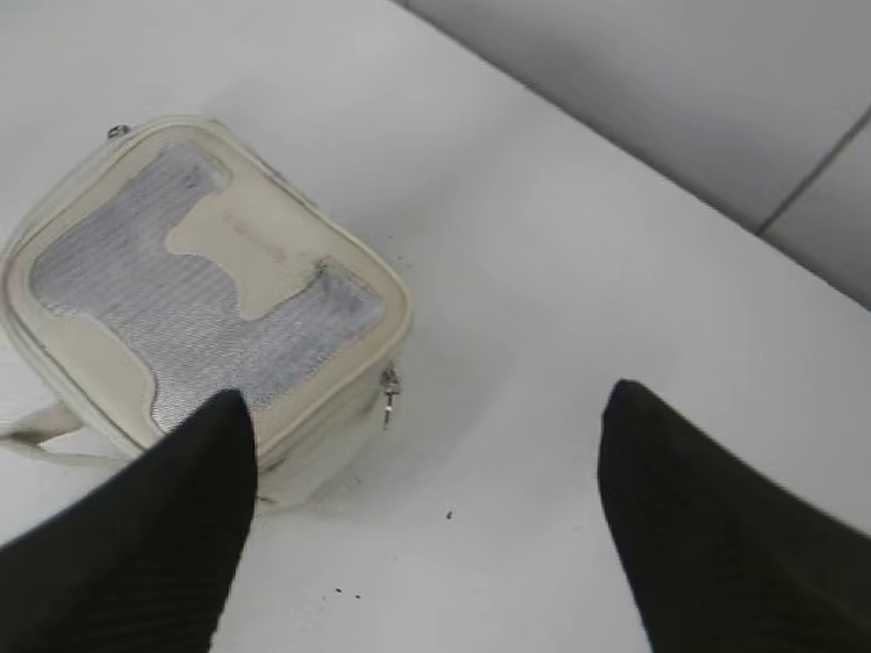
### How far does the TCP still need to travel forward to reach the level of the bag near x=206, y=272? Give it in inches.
8.0 in

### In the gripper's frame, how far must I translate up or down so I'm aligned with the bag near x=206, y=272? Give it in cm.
Down: 4.8 cm

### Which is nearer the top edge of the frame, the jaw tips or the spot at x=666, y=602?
The jaw tips

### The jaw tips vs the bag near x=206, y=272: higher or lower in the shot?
Lower

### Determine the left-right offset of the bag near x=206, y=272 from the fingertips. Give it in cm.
Left: 10.6 cm

